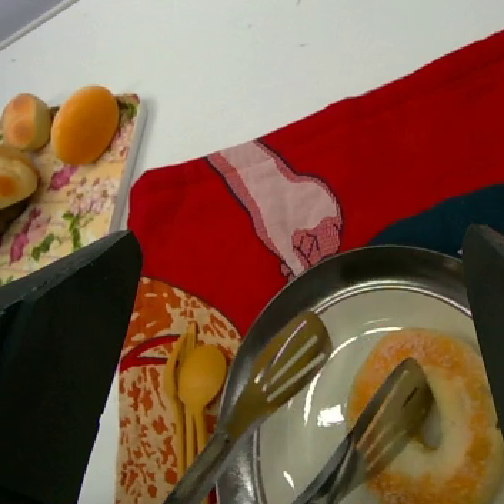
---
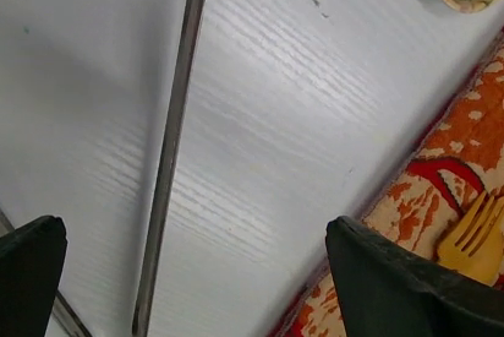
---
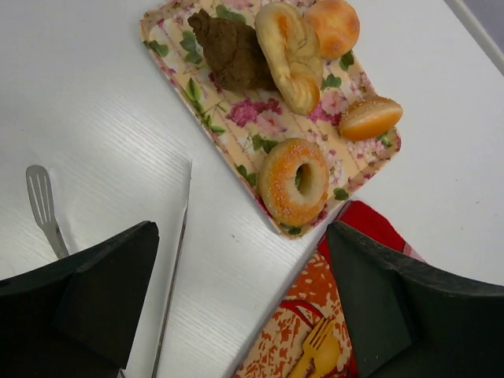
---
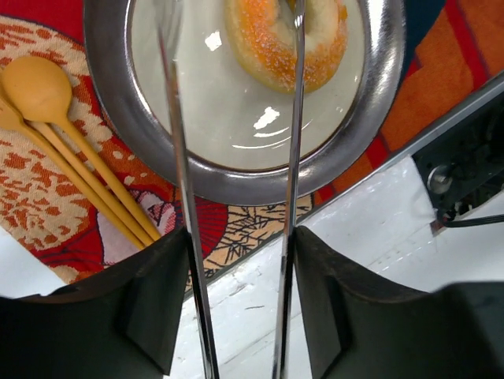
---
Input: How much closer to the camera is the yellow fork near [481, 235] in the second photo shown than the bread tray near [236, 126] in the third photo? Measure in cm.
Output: 8.3
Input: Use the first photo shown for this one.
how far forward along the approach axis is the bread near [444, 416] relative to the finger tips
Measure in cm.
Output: 0.7
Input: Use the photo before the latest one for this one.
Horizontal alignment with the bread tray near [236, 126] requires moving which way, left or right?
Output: left
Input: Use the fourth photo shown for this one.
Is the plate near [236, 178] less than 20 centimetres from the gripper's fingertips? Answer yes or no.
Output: Yes
